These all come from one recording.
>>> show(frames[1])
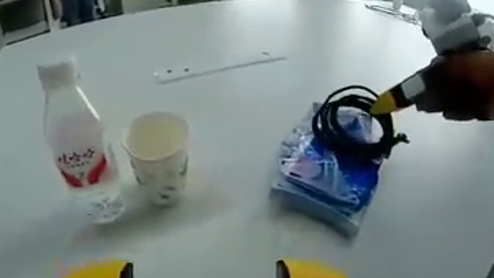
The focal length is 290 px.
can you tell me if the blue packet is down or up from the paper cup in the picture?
Down
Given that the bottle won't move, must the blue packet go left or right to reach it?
Left
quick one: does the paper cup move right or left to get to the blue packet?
Right
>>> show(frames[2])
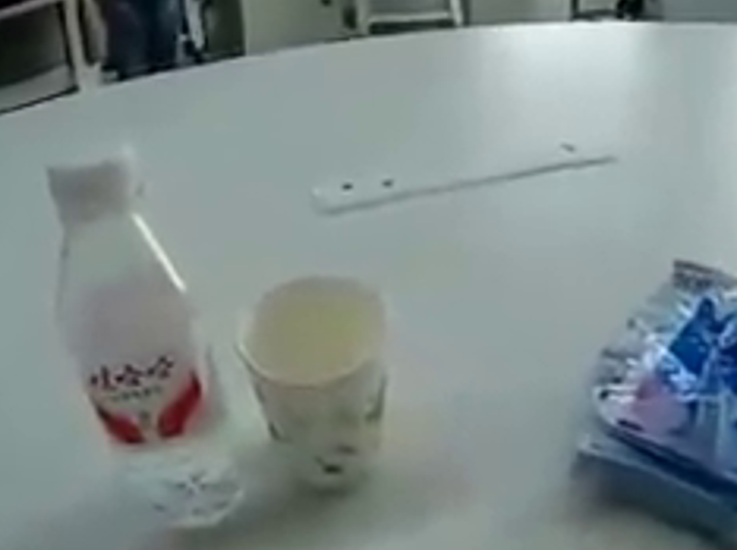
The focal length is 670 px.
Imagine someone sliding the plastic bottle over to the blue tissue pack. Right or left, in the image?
Right
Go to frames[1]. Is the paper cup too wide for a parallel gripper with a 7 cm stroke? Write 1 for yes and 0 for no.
0
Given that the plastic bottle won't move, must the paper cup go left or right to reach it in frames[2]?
Left
